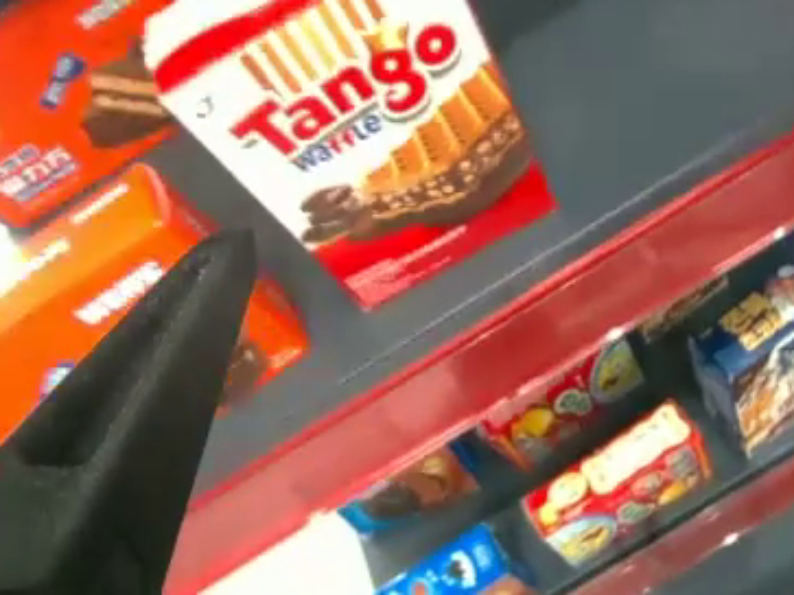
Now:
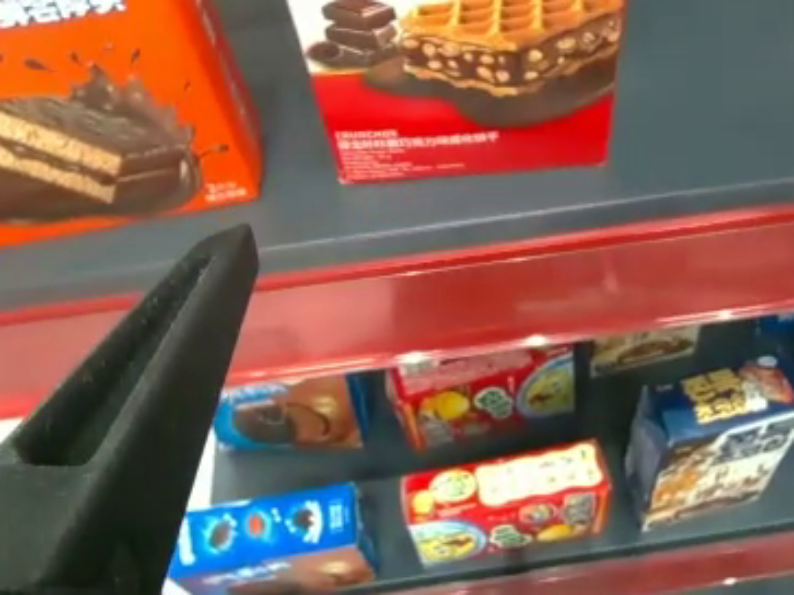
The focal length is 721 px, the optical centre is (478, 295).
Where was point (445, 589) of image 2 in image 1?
[600, 579]
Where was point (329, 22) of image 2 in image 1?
[308, 214]
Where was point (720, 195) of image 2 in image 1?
[653, 195]
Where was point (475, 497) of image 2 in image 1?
[589, 491]
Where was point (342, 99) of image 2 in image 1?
[339, 256]
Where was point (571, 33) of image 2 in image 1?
[484, 139]
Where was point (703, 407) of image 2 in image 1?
[746, 336]
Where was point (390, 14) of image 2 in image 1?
[348, 189]
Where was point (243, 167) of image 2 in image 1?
[290, 334]
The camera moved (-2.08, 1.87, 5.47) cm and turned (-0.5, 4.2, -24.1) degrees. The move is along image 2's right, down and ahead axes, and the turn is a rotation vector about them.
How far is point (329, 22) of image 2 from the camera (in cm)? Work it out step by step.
Match in image 1: (308, 214)
Lens distortion: small
Corrected for the turn = (308, 214) rotated by (0.5, -4.2, 24.1) degrees = (303, 132)
Shift in y = 132 - 22 = 110 px
Pixels from centre = 132 - 295 = -163 px
Depth = (focal length · move down - pixels from centre · move ahead) / shift = (721 · 1.87 - (-163) · 5.47) / 110 = (1348.27 - (-891.61)) / 110 = 2239.88 / 110 = 20.4 cm
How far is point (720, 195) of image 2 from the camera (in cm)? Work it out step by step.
Match in image 1: (653, 195)
Lens distortion: small
Corrected for the turn = (653, 195) rotated by (0.5, -4.2, 24.1) degrees = (626, 259)
Shift in x = 626 - 720 = -94 px
Pixels from centre = 626 - 478 = 148 px
Depth = (focal length · move right - pixels from centre · move ahead) / shift = (721 · (-2.08) - 148 · 5.47) / (-94) = (-1499.68 - 809.56) / (-94) = -2309.24 / (-94) = 24.6 cm
